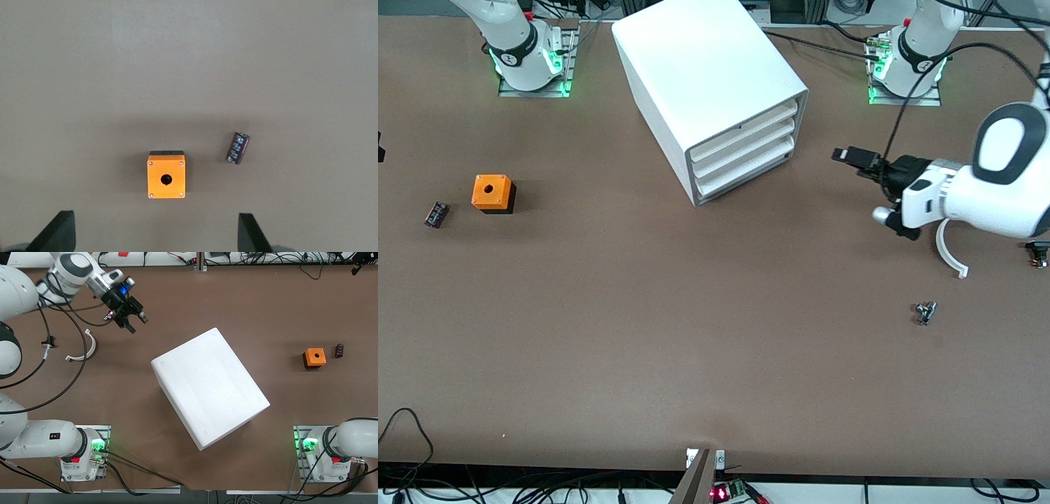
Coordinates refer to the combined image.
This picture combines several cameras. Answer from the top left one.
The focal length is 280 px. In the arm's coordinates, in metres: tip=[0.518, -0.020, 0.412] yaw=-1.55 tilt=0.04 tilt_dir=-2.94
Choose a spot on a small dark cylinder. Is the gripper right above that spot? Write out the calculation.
Small dark cylinder: pixel (237, 148)
Going straight down, the gripper lands at: (168, 116)
Gap right in the image ≈ 0.140 m
Gap up in the image ≈ -0.065 m
Image right, in the arm's axes = (cos(yaw), sin(yaw)) = (cos(-1.55), sin(-1.55)) = (0.021, -1.000)
Image up, in the arm's axes = (-sin(yaw), cos(yaw)) = (1.000, 0.021)
Move = gap right × image right + gap up × image up = 0.140 × (0.021, -1.000) + (-0.065) × (1.000, 0.021) = (-0.062, -0.141) m
Target = tip + move = (0.518, -0.020) + (-0.062, -0.141) = (0.456, -0.161) m
Length of the move = √((-0.062)² + (-0.141)²) = 0.154 m
Lined up (within 0.02 m)? 0.154 ≥ 0.02, so no
